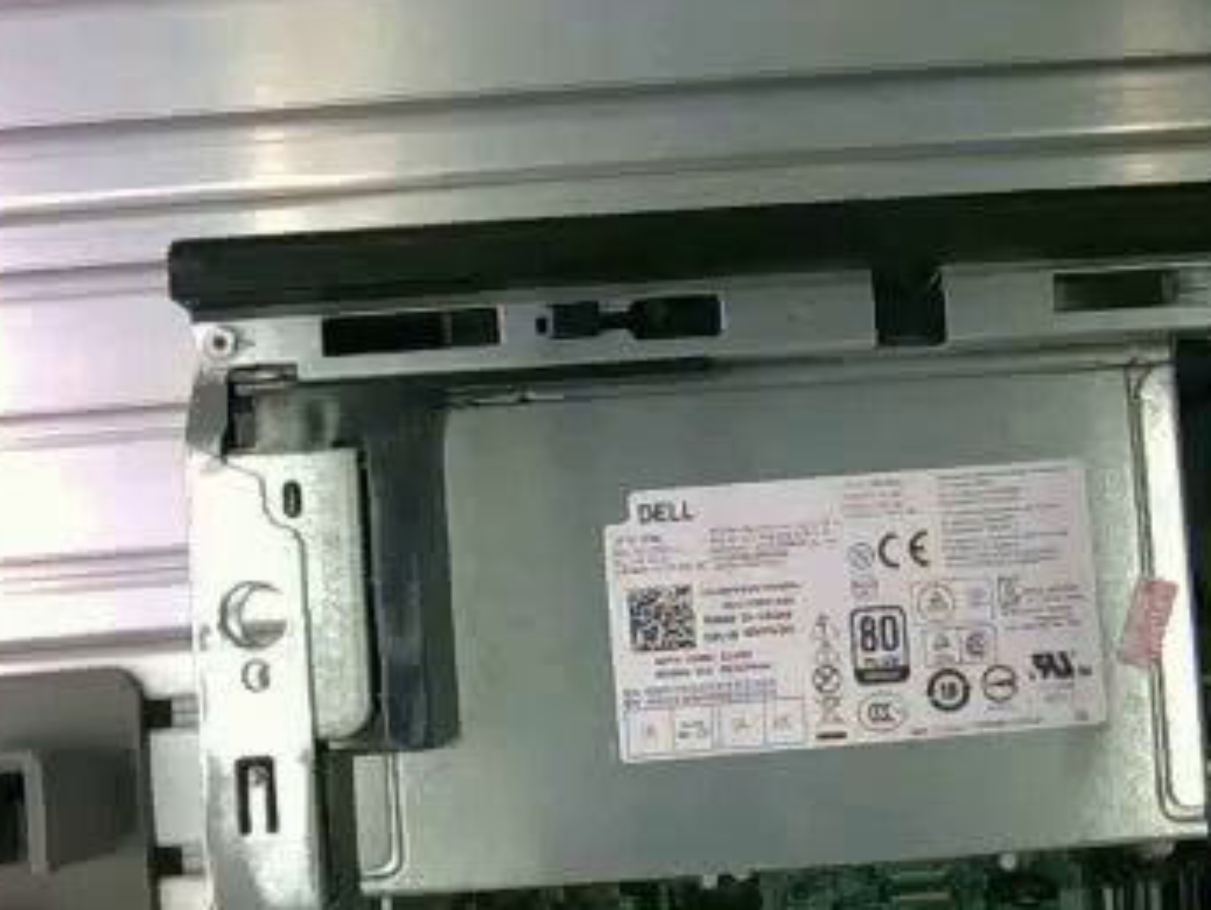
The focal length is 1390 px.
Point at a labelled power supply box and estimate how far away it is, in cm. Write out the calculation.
Pixel: (782, 635)
Edge pixels: (674, 286), (713, 869)
Apparent size = √((713 − 674)² + (869 − 286)²) = 584 px
Real size ≈ 9.0 cm
Depth = focal length × real size / apparent size = 1390 × 9.0 / 584 = 21.4 cm
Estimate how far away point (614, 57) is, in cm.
38.2
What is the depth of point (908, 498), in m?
0.22
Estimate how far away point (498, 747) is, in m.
0.22
